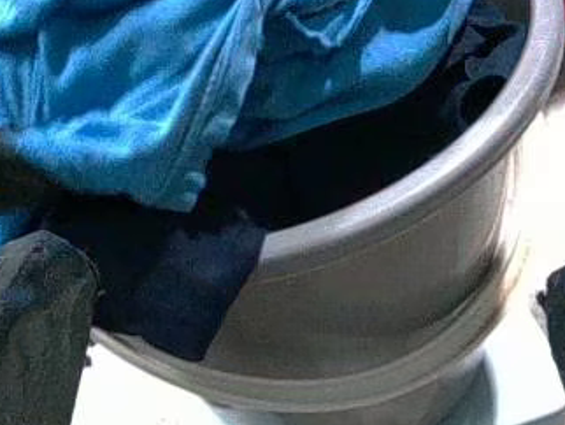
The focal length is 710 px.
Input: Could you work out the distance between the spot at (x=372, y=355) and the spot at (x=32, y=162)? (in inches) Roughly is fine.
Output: 7
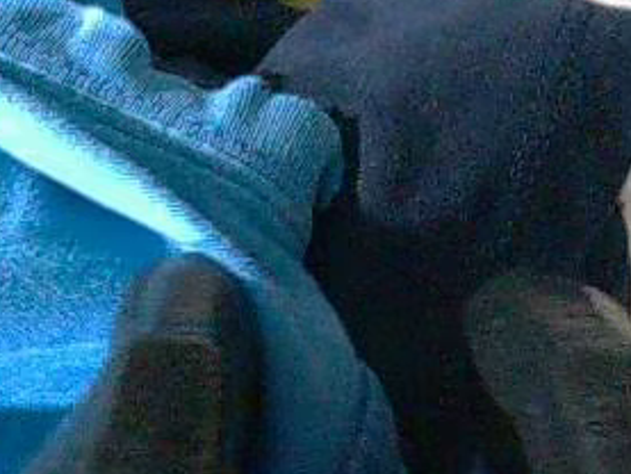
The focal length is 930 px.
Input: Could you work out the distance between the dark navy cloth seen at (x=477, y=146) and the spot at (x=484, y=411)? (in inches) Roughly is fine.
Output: 2
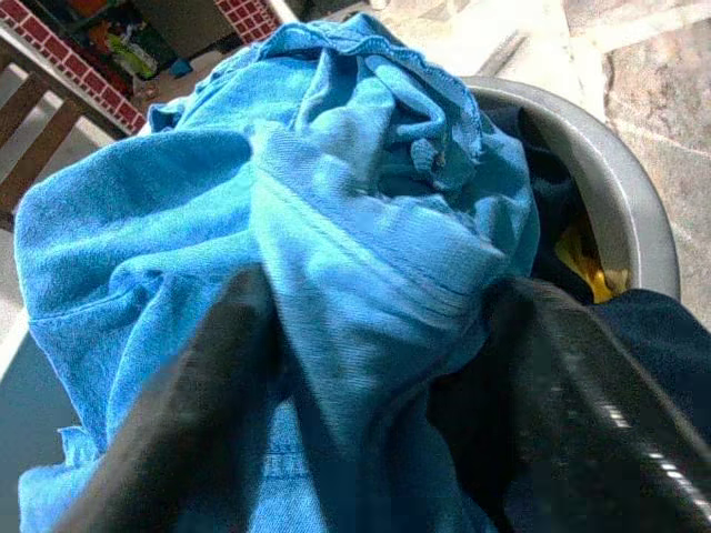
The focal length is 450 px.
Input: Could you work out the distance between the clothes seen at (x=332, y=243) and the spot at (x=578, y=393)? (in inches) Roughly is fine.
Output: 2
